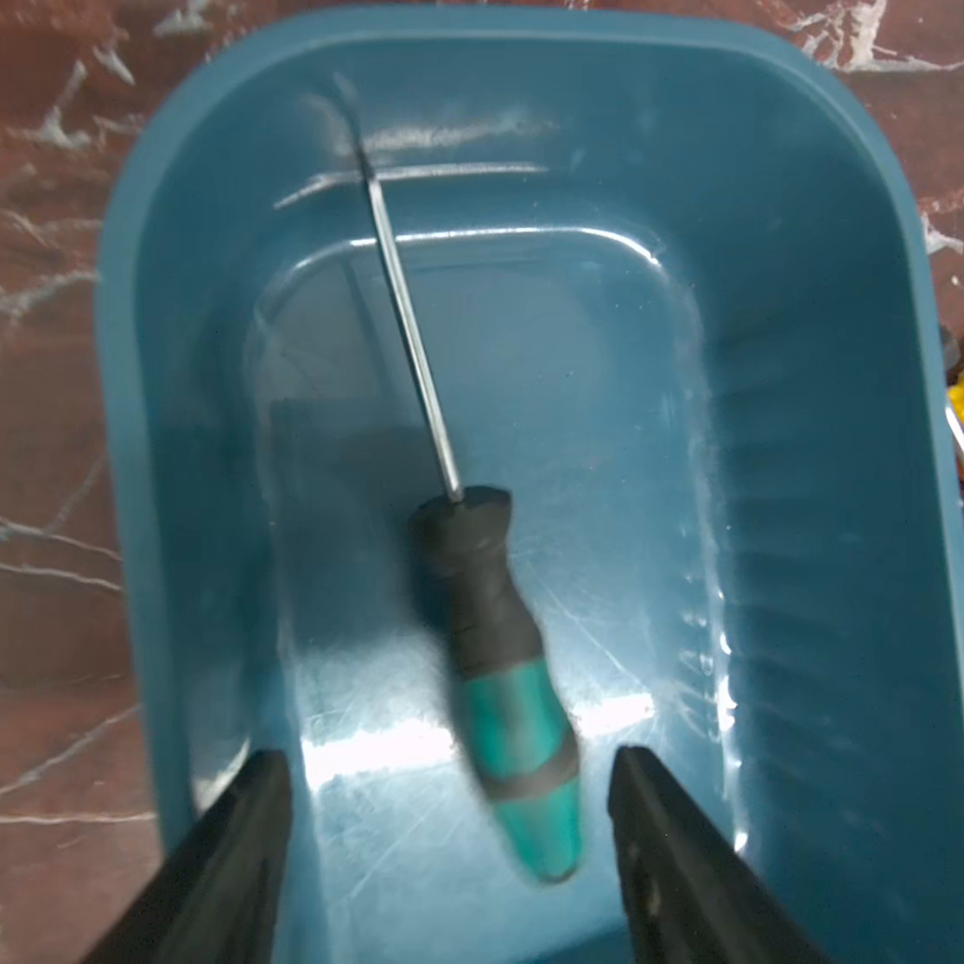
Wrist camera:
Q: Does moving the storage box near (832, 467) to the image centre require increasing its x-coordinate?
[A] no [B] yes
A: [A] no
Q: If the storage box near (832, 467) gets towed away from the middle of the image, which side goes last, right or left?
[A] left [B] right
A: [A] left
